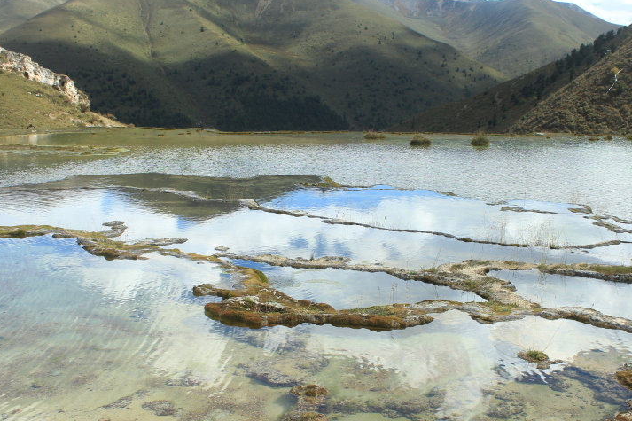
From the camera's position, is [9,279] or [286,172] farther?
[286,172]

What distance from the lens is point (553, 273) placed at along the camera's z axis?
416 inches

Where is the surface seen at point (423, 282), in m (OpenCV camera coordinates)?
(2.16, 1.45, 10.31)

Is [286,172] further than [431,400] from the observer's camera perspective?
Yes

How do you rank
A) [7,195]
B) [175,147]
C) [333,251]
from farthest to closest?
1. [175,147]
2. [7,195]
3. [333,251]

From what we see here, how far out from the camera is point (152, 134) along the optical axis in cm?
6246

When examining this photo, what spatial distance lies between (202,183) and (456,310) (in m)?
16.8

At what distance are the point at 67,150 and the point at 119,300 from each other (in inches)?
1306

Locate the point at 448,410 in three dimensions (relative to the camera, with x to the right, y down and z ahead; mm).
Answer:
(1498, 2258, 5699)

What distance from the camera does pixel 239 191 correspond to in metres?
21.1

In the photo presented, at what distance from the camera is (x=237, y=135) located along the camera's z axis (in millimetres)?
66720

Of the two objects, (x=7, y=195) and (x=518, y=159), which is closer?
(x=7, y=195)

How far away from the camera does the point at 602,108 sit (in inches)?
2467

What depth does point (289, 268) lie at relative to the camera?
37.5ft

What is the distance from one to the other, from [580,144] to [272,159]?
27.3 metres

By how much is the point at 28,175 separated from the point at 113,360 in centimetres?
2211

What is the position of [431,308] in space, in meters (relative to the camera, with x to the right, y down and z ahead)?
(1.96, 1.67, 8.69)

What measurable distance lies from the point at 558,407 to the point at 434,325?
261 cm

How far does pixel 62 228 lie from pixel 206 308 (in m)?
8.00

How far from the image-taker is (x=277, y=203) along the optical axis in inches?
735

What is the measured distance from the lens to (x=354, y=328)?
813 centimetres

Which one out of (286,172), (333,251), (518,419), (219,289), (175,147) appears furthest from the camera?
(175,147)

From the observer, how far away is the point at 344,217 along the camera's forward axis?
16204mm
